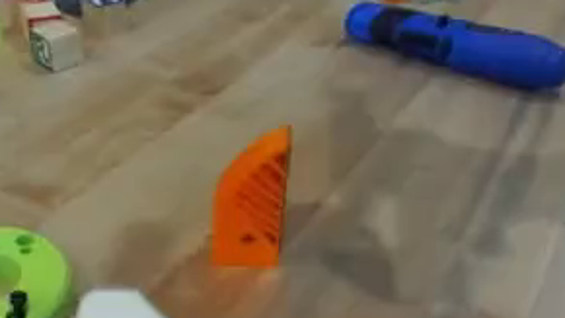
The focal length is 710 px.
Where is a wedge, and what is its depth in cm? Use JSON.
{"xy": [254, 199], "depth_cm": 39.9}
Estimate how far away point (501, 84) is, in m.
0.636
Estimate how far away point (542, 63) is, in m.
0.607
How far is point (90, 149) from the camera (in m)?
0.506
